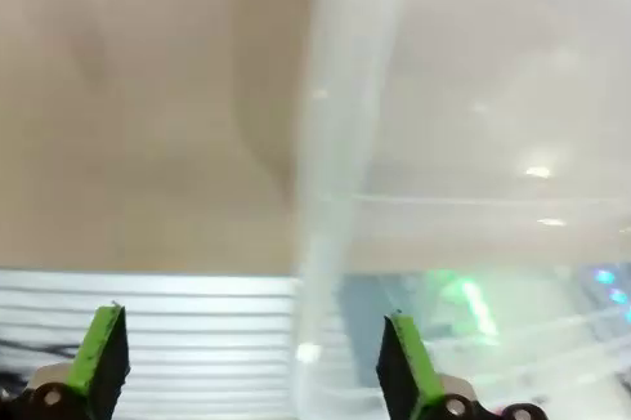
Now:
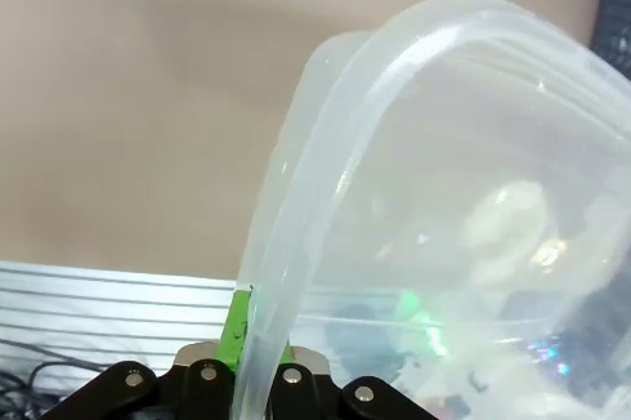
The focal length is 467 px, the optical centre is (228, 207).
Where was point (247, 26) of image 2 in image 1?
out of view
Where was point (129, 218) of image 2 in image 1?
out of view
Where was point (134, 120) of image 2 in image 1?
out of view
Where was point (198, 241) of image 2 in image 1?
[33, 220]
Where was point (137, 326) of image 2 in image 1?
[81, 300]
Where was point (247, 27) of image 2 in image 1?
out of view
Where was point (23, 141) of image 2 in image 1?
out of view
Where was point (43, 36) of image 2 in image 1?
out of view
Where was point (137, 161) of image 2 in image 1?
out of view
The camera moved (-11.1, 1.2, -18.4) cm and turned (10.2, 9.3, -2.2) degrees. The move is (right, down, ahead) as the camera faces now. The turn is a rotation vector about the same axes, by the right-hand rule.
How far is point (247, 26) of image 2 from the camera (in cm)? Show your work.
In image 1: out of view, so can't triangulate
Depth ≈ 31.1 cm
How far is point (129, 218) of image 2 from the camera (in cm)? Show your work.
In image 1: out of view, so can't triangulate
Depth ≈ 36.3 cm
